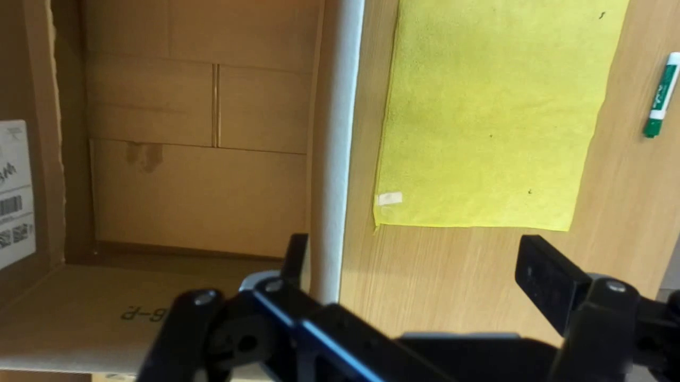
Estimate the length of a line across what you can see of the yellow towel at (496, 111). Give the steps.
True size: about 30.7 cm
Edges: (387, 108), (596, 115)
Size in pixels = sqrt((596 - 387)^2 + (115 - 108)^2) = 209 px
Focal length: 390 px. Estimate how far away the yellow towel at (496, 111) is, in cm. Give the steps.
Depth = focal length * true size / size in pixels = 390 * 30.7 / 209 = 57.3 cm
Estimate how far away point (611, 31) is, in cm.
54.3
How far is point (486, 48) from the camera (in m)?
0.54
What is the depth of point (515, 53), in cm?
54.6
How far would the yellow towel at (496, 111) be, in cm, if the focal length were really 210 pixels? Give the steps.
Depth = focal length * true size / size in pixels = 210 * 30.7 / 209 = 30.8 cm
